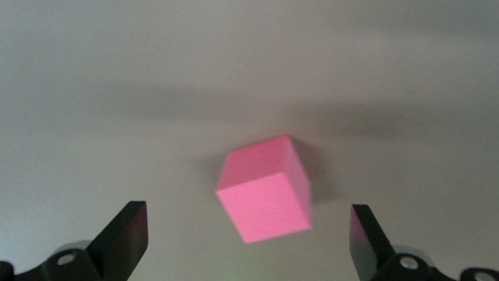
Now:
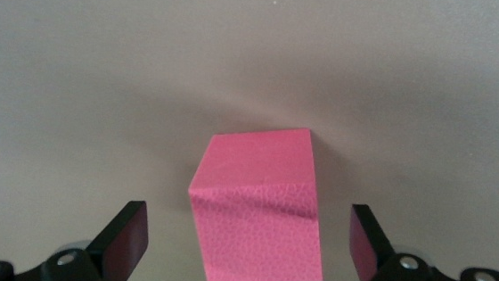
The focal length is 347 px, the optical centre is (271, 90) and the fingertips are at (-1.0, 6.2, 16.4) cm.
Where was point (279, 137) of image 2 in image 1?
[268, 145]
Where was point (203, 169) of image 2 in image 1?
[223, 177]
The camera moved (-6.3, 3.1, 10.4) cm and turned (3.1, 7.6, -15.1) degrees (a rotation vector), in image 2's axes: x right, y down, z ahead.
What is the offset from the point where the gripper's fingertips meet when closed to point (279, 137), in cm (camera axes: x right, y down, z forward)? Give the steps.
In image 1: (268, 145)
Lens distortion: small
Corrected for the turn = (268, 145) rotated by (-3.1, -7.6, 15.1) degrees = (205, 156)
Disparity in x = 205 - 279 = -74 px
Pixels from centre = 205 - 271 = -66 px
Depth = (focal length * move right - pixels from centre * move ahead) / disparity = (347 * (-6.3) - (-66) * 10.4) / (-74) = (-2186.1 - (-686.4)) / (-74) = -1499.7 / (-74) = 20.3 cm
Right of the camera = (x - centre x) * depth / focal length = (279 - 271) * 20.3 / 347 = 0.5 cm
Down from the camera = (y - centre y) * depth / focal length = (137 - 90) * 20.3 / 347 = 2.7 cm
From the fingertips = (right, down, depth) - fingertips = (0.5, 2.7, 20.3) - (-1.0, 6.2, 16.4) = (1.5, -3.5, 3.9) cm
Between the fingers? no
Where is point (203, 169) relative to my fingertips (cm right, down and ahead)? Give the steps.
In image 1: (223, 177)
Lens distortion: small
Corrected for the turn = (223, 177) rotated by (-3.1, -7.6, 15.1) degrees = (150, 178)
Disparity in x = 150 - 203 = -53 px
Pixels from centre = 150 - 271 = -121 px
Depth = (focal length * move right - pixels from centre * move ahead) / disparity = (347 * (-6.3) - (-121) * 10.4) / (-53) = (-2186.1 - (-1258.4)) / (-53) = -927.7 / (-53) = 17.5 cm
Right of the camera = (x - centre x) * depth / focal length = (203 - 271) * 17.5 / 347 = -3.4 cm
Down from the camera = (y - centre y) * depth / focal length = (169 - 90) * 17.5 / 347 = 4.0 cm
From the fingertips = (right, down, depth) - fingertips = (-3.4, 4.0, 17.5) - (-1.0, 6.2, 16.4) = (-2.4, -2.2, 1.1) cm
Between the fingers? no
